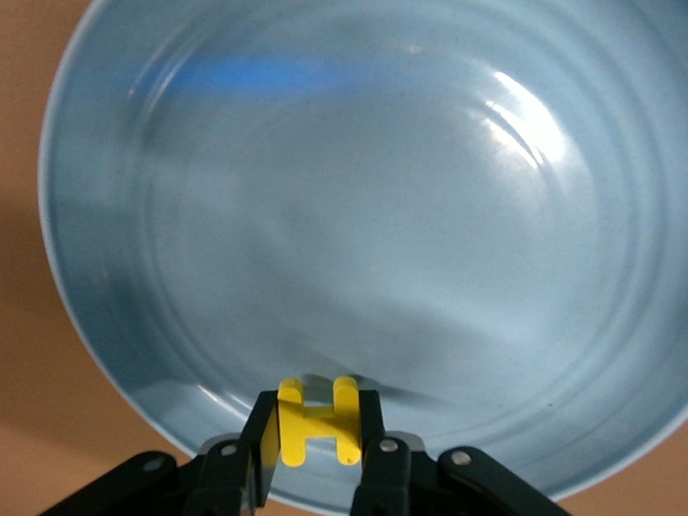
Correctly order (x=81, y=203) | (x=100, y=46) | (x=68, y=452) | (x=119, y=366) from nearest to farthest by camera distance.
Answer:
(x=100, y=46) → (x=81, y=203) → (x=119, y=366) → (x=68, y=452)

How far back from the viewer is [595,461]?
0.132 m

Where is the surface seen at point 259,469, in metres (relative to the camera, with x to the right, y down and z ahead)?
(-0.026, 0.062, 0.123)

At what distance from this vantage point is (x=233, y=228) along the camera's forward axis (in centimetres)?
13.6

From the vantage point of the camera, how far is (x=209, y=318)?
0.494ft

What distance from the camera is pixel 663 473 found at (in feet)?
0.525

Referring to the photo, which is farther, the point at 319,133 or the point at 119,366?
the point at 119,366

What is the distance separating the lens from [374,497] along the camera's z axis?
0.291 ft

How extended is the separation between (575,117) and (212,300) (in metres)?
0.126

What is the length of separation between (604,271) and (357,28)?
100mm

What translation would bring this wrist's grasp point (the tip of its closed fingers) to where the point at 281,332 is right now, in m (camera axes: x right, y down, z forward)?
(-0.013, -0.033, -0.013)

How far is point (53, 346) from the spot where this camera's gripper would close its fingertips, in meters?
0.118

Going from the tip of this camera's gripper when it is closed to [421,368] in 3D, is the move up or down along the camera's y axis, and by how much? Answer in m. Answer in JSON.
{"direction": "up", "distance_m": 0.021}

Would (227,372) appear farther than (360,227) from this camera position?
Yes

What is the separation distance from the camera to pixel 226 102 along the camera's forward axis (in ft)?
0.393

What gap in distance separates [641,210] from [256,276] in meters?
0.118

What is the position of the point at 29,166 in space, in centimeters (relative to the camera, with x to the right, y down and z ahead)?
(-10.9, -3.2, 14.1)

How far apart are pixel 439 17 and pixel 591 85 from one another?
0.042 metres

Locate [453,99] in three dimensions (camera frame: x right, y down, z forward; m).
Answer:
(0.029, -0.043, 0.112)

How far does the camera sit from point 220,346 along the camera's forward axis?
15.5cm

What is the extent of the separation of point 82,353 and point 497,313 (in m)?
0.168

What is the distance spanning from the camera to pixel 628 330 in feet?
0.421

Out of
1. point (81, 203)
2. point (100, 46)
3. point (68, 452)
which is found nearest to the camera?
point (100, 46)

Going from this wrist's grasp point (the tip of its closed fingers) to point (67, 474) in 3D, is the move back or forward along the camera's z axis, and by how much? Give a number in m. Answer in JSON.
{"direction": "forward", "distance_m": 0.050}

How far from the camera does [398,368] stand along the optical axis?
0.151 m

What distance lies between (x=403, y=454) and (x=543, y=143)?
0.093m
